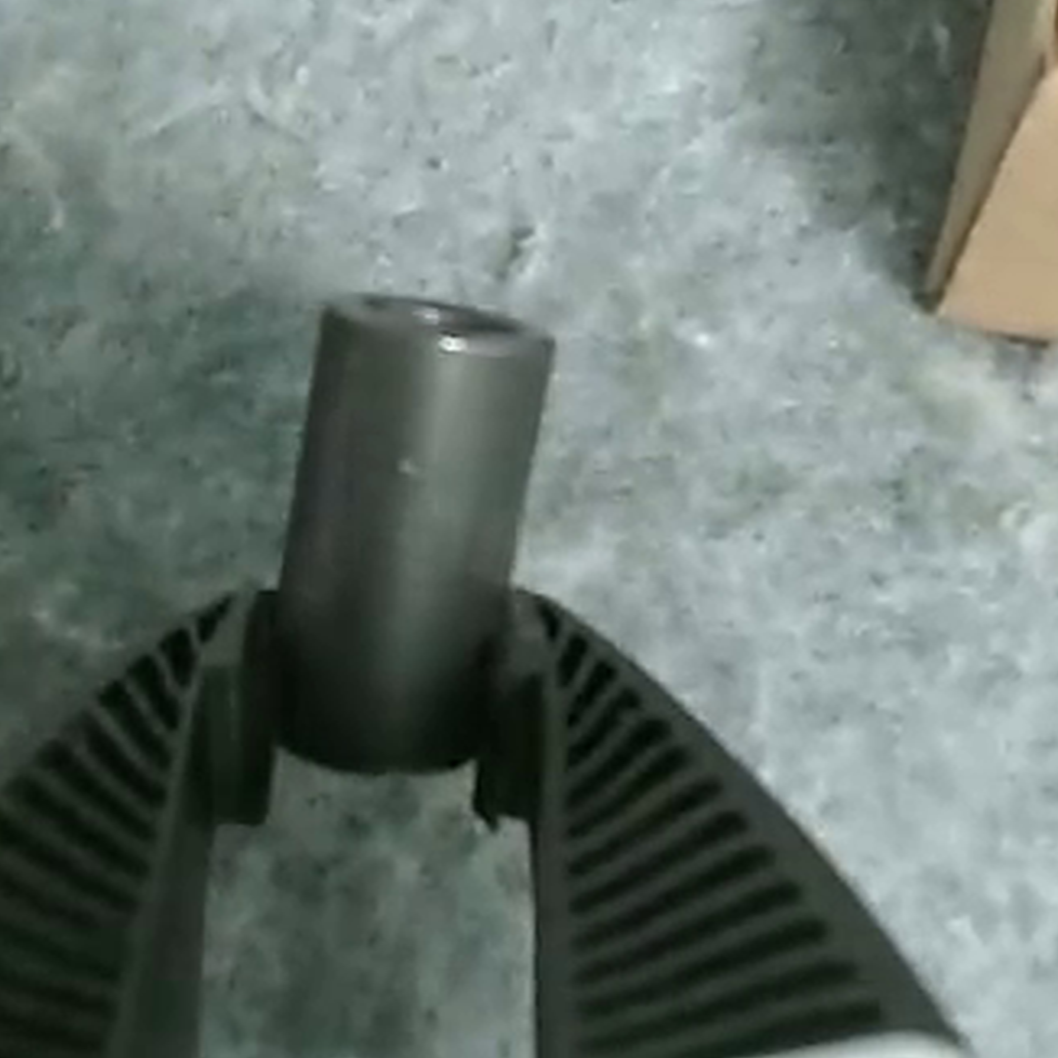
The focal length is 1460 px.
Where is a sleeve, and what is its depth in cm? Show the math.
Location: (417, 475)
Edges: (364, 774), (443, 303)
Size in pixels = √((443 − 364)² + (774 − 303)²) = 478 px
Actual size ≈ 4.1 cm
Distance from the camera = focal length × actual size ÷ size in pixels = 1460 × 4.1 ÷ 478 = 12.5 cm
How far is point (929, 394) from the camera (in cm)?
17.0
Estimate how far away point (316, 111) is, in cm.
19.7
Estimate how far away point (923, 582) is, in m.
0.161
